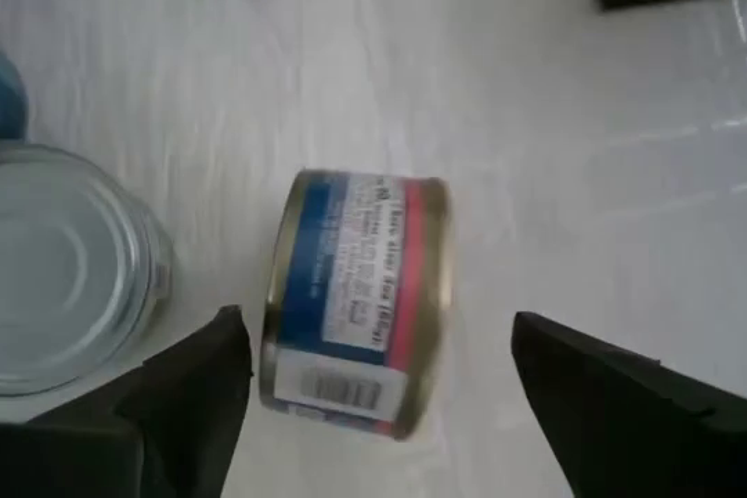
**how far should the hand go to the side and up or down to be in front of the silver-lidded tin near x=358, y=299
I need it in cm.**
left 0.7; up 0.7

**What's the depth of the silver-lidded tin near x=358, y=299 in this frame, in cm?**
10.8

